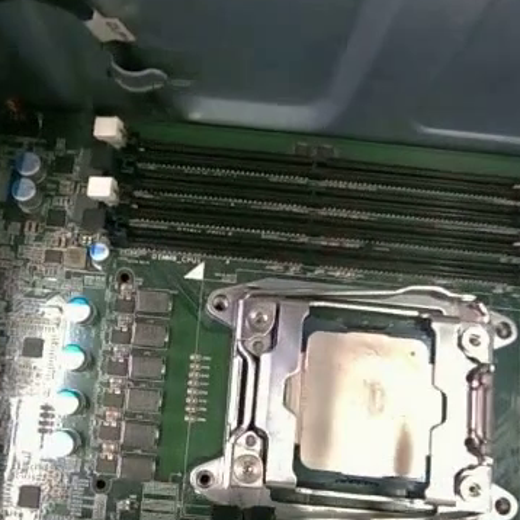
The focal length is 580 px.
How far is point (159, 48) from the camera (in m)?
0.169
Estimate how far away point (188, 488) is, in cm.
17.9
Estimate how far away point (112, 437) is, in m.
0.179
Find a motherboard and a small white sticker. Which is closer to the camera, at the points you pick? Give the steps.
Motherboard: at (176, 318), depth ≈ 18.7 cm
Small white sticker: at (106, 28), depth ≈ 15.8 cm
Comparison: 15.8 < 18.7
Answer: small white sticker
